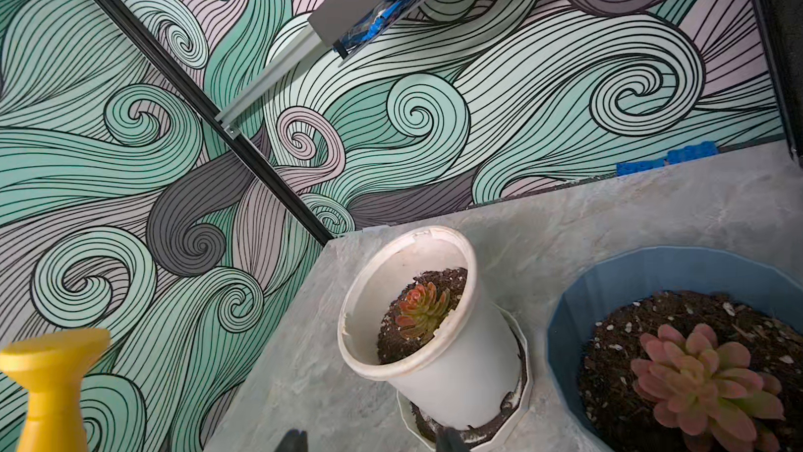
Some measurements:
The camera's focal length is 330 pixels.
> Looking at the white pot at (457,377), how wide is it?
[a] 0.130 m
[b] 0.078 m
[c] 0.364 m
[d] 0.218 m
a
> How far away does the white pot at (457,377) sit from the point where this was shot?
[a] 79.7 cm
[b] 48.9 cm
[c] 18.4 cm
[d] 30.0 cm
d
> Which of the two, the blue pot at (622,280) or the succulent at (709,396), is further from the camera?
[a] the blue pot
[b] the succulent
a
